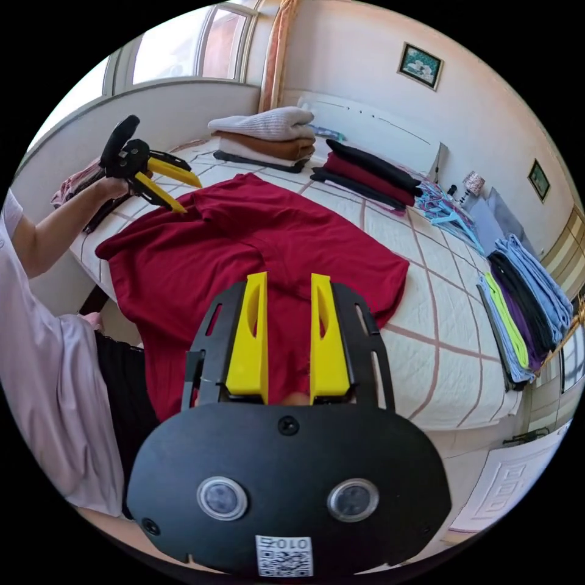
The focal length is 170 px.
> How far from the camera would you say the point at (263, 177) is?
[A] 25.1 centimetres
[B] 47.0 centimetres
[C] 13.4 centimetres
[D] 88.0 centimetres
B
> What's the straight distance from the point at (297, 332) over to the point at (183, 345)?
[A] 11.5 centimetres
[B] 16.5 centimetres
B
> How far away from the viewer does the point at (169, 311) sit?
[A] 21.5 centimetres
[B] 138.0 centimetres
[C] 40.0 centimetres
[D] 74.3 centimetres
A
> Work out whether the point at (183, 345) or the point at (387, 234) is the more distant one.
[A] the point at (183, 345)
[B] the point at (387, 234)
B
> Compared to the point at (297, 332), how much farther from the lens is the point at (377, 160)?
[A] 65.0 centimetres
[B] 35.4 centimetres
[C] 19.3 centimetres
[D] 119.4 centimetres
C
